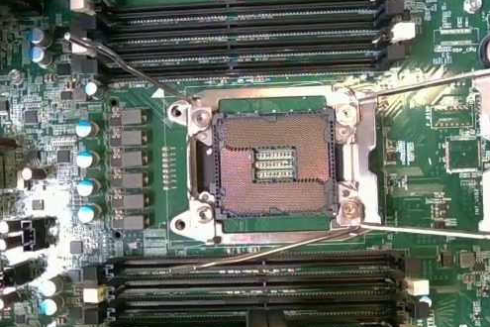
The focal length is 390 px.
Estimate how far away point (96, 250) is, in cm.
19.6
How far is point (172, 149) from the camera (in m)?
0.19
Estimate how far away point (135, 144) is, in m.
0.19
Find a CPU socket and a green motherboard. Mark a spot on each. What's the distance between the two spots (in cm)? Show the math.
CPU socket: at (293, 163), depth: about 19.0 cm
Green motherboard: at (489, 298), depth: about 18.7 cm
Gap in the image plane: about 11.6 cm
Depth gap = 19.0 - 18.7 = 0.3 cm
Straight-line distance = sqrt(gap in the image plane^2 + depth gap^2) = sqrt(11.6^2 + 0.3^2) = 11.6 cm
